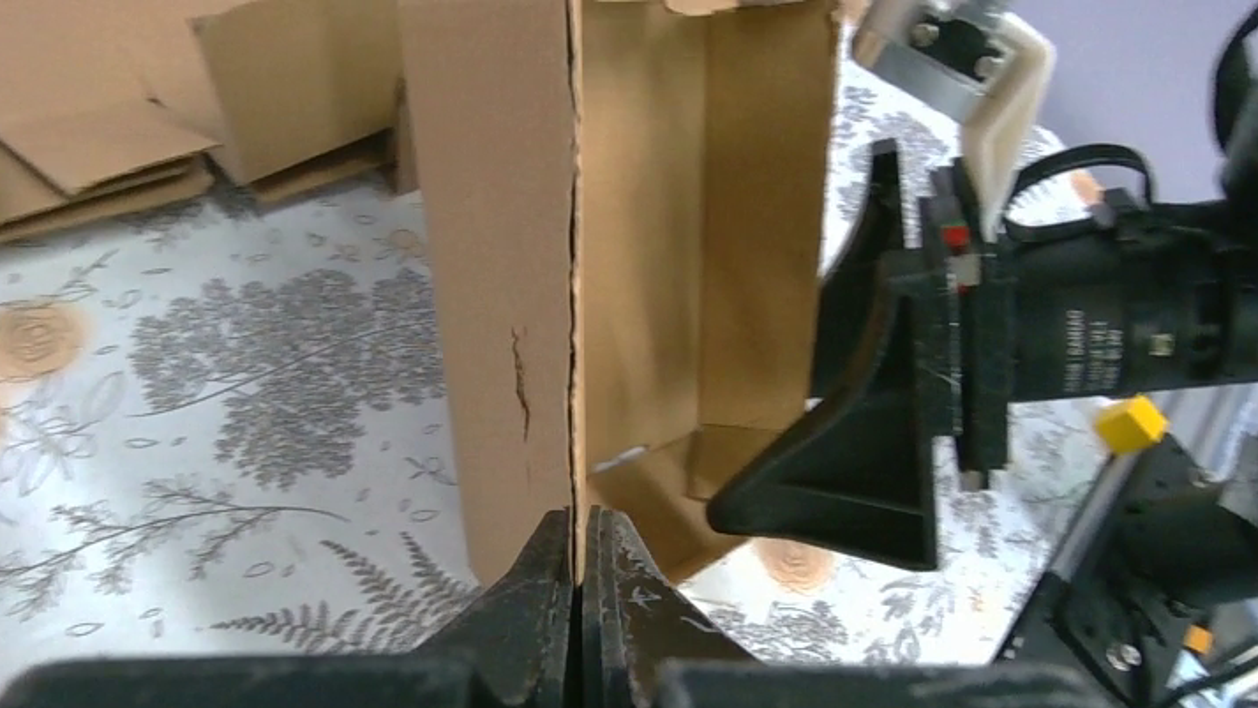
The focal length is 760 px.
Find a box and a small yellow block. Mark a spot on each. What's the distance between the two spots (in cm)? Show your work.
Box: pixel (621, 122), depth: about 26.0 cm
Small yellow block: pixel (1130, 424), depth: about 47.0 cm
Offset in the image plane: about 33.9 cm
Depth offset = 47.0 - 26.0 = 21.0 cm
Distance = sqrt(offset in the image plane^2 + depth offset^2) = sqrt(33.9^2 + 21.0^2) = 39.9 cm
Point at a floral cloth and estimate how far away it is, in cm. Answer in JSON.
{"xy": [154, 477], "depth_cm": 25.4}
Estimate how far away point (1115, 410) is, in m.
0.48
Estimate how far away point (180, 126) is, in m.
0.28
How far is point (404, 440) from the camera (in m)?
0.29
